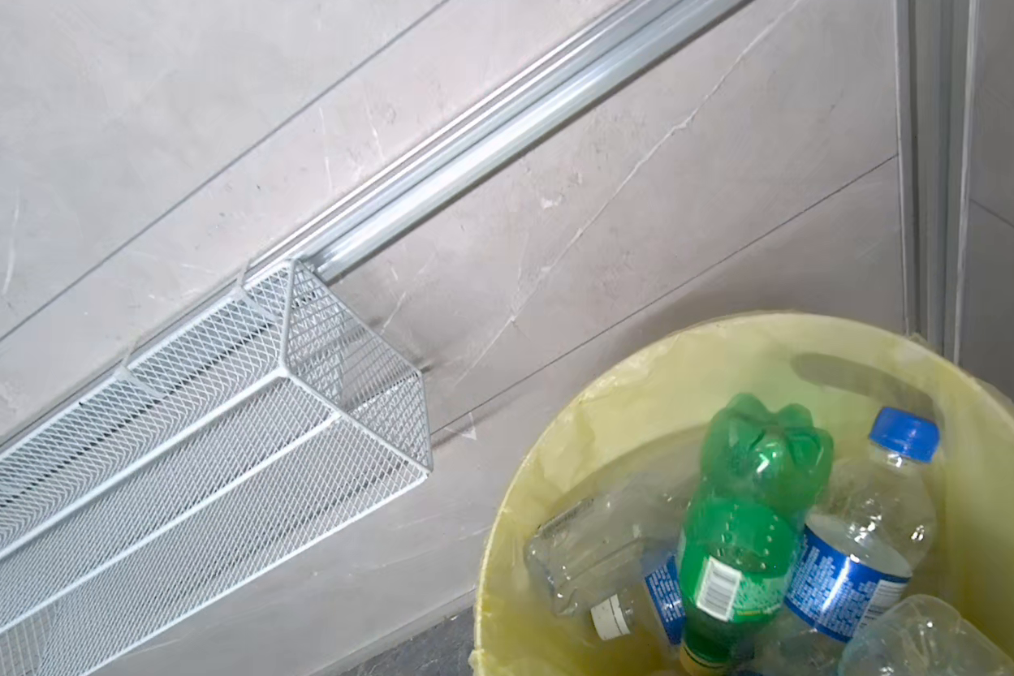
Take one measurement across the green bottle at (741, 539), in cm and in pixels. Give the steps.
Physical size ≈ 5.8 cm
Opposite edges: (685, 520), (795, 557)
Apparent size = sqrt((795 - 685)^2 + (557 - 520)^2) = 116 px
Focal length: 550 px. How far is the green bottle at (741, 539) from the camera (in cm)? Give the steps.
Depth = focal length * physical size / apparent size = 550 * 5.8 / 116 = 27.5 cm
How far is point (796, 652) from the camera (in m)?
0.304
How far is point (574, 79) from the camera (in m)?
0.343
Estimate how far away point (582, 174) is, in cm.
39.6
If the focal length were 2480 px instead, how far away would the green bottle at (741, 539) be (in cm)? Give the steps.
Depth = focal length * physical size / apparent size = 2480 * 5.8 / 116 = 124.0 cm
